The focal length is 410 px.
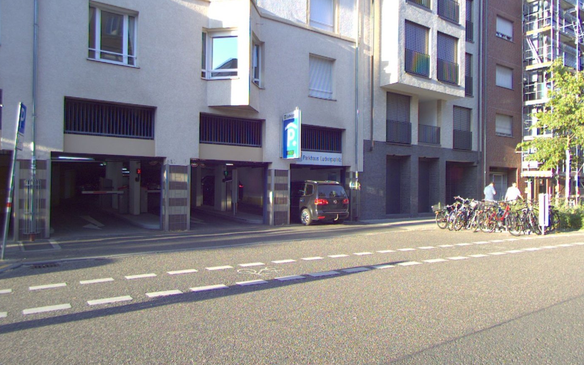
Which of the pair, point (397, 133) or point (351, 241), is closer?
point (351, 241)

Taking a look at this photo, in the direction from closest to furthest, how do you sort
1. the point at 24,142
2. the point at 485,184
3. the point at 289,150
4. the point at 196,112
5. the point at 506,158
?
the point at 24,142 → the point at 196,112 → the point at 289,150 → the point at 485,184 → the point at 506,158

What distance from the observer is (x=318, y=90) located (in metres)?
16.9

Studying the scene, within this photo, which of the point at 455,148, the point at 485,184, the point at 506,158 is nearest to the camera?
the point at 485,184

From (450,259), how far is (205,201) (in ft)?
52.4

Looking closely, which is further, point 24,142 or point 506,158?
point 506,158

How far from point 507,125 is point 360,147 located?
12813 millimetres

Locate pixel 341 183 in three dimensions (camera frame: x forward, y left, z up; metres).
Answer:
(17.93, -2.12, -0.04)

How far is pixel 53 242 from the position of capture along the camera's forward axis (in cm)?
1002

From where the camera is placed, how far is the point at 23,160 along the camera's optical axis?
10.7 meters

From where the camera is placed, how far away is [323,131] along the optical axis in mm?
19063

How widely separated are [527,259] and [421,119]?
47.8 ft

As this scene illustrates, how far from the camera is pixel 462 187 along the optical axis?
23873mm

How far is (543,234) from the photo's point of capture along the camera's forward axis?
12.8 m

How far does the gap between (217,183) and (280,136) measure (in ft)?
17.6

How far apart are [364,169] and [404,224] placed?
3.40 m

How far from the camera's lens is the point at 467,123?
2301 centimetres

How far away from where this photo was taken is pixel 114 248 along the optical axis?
9.49 metres

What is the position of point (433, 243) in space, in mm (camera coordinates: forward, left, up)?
(10702, -3616, -1508)

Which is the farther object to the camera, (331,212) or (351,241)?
(331,212)

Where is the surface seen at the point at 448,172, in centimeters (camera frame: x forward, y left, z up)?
(2429, -907, 55)

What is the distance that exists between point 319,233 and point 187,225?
4514 mm

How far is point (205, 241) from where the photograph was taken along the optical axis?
35.6 feet
